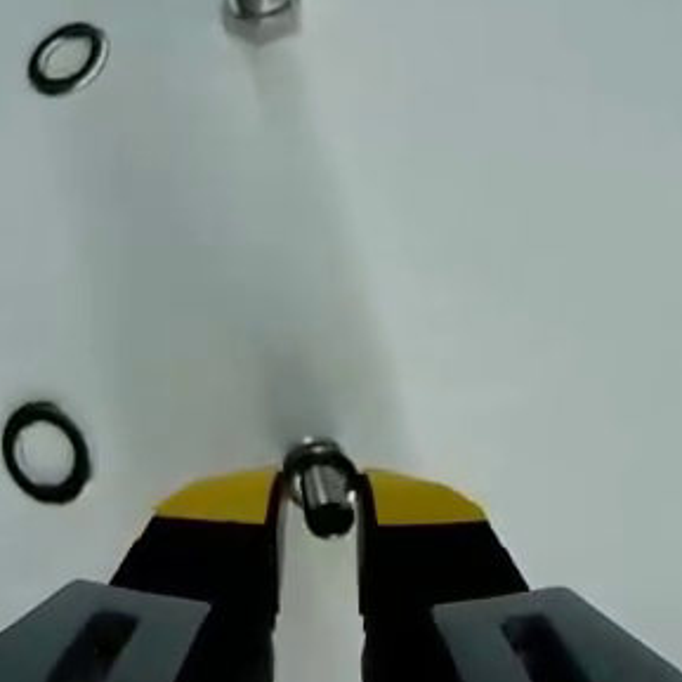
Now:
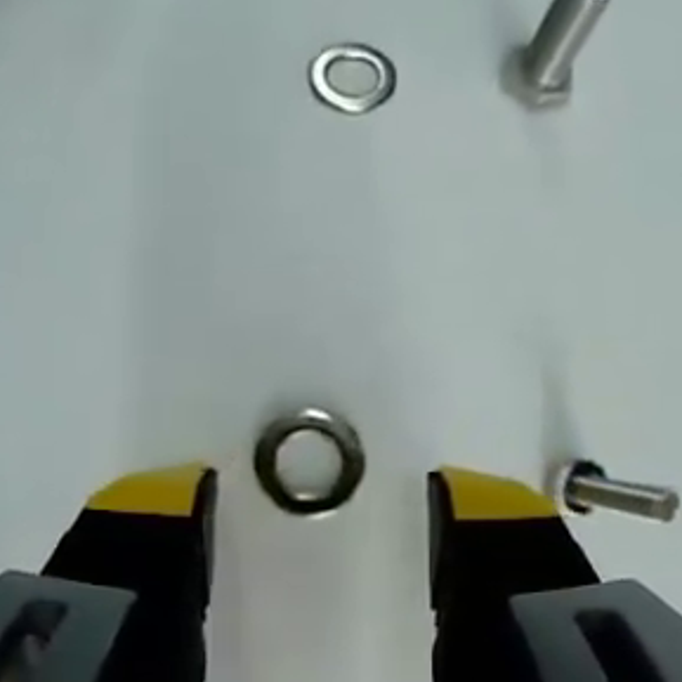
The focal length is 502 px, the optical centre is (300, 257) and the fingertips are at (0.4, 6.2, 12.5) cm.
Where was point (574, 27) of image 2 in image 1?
out of view
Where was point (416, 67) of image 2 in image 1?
[128, 29]
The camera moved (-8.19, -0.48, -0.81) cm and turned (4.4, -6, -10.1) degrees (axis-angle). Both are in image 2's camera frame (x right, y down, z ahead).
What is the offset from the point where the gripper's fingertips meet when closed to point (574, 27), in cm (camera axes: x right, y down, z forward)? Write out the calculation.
In image 1: out of view, so can't triangulate
Depth by eye ≈ 14.9 cm
Right of the camera ≈ 9.9 cm
Down from the camera ≈ -8.4 cm
Offset = (right, down, depth) − fingertips = (9.9, -8.4, 14.9) − (0.4, 6.2, 12.5) = (9.5, -14.6, 2.4) cm
Would closing now pinch that exact spot? no
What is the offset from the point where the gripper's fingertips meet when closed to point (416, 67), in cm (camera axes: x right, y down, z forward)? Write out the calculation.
In image 1: (128, 29)
Lens distortion: too large to triangulate
Depth by eye ≈ 20.0 cm
Right of the camera ≈ 4.9 cm
Down from the camera ≈ -8.1 cm
Offset = (right, down, depth) − fingertips = (4.9, -8.1, 20.0) − (0.4, 6.2, 12.5) = (4.5, -14.3, 7.5) cm
Would closing now pinch that exact spot? no
